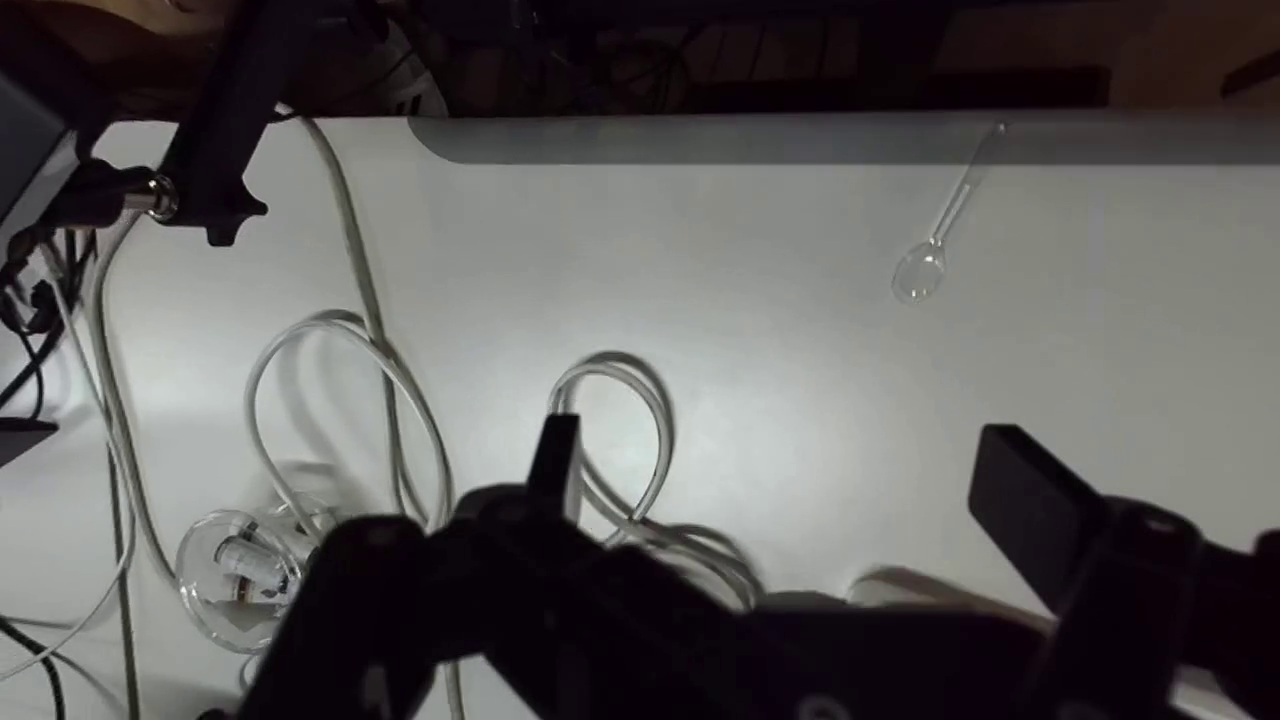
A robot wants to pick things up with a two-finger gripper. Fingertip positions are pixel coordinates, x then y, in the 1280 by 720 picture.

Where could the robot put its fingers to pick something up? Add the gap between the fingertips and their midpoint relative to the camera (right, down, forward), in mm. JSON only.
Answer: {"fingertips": [[257, 468], [302, 447]], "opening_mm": 51, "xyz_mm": [-308, 80, 620]}

